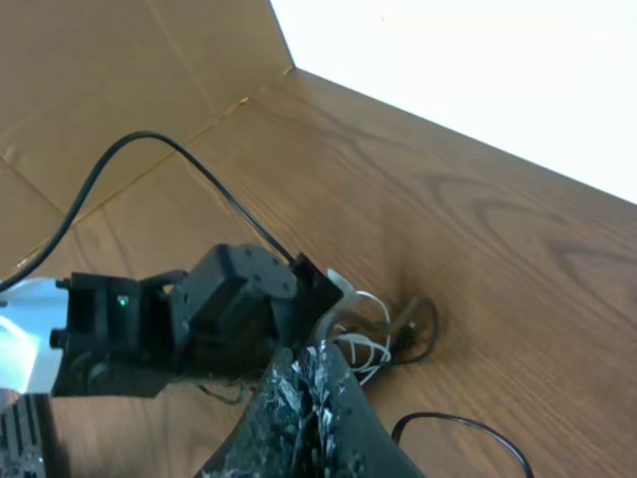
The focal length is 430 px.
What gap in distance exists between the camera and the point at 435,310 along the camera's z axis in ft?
1.68

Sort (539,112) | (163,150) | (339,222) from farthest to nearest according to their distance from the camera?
(163,150)
(339,222)
(539,112)

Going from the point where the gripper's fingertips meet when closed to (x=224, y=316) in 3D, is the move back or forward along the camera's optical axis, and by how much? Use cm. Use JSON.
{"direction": "forward", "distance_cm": 20.4}

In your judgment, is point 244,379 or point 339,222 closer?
point 244,379

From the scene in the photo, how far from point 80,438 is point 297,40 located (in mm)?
830

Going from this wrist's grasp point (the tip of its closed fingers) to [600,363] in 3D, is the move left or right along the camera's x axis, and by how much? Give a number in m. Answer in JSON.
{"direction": "right", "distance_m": 0.275}

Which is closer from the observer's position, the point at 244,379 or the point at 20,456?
the point at 244,379

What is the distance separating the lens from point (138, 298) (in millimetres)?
315

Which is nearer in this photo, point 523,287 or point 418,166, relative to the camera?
point 523,287

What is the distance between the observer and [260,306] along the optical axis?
0.30 meters

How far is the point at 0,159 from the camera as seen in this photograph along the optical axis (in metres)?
0.77

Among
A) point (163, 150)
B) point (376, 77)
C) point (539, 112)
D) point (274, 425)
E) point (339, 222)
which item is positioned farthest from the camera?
point (163, 150)

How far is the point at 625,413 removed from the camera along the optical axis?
39.3 cm

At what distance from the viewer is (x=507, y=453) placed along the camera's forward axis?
1.319 feet

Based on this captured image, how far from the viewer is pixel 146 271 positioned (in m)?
0.72

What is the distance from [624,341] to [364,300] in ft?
0.89

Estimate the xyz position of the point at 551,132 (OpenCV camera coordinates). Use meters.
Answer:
(0.290, -0.134, 0.547)

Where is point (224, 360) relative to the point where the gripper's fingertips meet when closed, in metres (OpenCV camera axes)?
(-0.066, 0.056, 0.223)

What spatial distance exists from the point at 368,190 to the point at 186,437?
42.6 centimetres

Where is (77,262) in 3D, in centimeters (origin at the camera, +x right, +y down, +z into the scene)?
(-46.6, 4.5, 80.9)

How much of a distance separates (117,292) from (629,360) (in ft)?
1.51

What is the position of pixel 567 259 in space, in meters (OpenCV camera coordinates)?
(0.283, 0.023, 0.500)

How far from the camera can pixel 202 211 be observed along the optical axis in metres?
0.78

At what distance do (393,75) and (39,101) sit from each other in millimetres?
635

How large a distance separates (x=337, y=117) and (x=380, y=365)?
0.50 meters

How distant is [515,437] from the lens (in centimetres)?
40.7

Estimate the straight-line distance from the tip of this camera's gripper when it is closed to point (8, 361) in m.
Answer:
0.24
